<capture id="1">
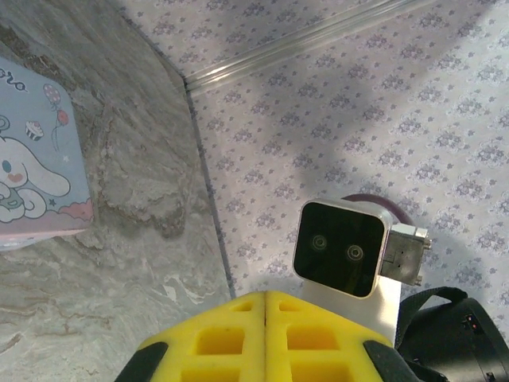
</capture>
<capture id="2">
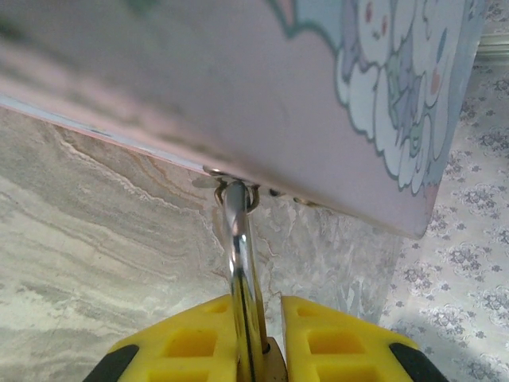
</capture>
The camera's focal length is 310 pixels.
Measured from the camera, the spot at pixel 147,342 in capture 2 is 6 centimeters away.
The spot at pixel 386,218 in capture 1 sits 15 centimeters from the camera.
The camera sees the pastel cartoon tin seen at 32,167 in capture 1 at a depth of 22 centimeters.
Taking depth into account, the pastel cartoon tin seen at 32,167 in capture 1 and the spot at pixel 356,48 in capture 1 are 78 centimeters apart.
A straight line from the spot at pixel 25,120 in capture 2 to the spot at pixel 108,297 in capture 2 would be 6 centimeters long.
